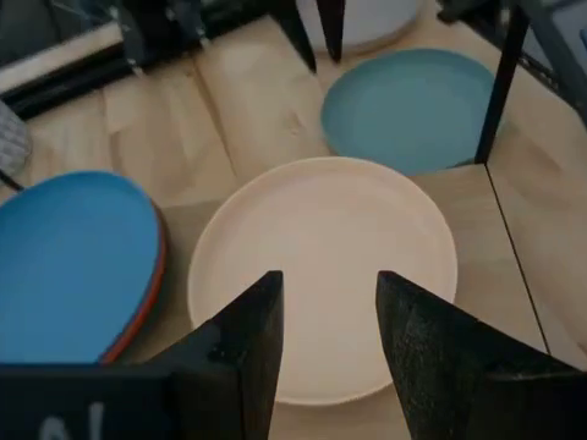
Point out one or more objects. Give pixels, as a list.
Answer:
- orange plate (152, 300)

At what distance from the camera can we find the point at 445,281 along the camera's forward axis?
256mm

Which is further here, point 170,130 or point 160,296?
point 170,130

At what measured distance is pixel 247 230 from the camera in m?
0.331

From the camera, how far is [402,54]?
47.0 cm

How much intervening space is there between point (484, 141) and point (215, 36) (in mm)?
457

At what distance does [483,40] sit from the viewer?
0.467 meters

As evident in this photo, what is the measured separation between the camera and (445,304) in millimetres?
82

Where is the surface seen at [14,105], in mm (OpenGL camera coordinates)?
(-417, 171, -595)

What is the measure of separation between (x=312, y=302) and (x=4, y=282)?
252mm

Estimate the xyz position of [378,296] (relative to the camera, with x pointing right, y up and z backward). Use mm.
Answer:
(23, -20, -104)

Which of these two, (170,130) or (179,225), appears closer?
(179,225)

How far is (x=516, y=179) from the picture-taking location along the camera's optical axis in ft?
1.156

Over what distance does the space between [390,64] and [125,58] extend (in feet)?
1.292

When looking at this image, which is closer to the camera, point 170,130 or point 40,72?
point 170,130

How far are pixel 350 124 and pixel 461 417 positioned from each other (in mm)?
400

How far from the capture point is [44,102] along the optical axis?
589 mm

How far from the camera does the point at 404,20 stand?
52.1cm
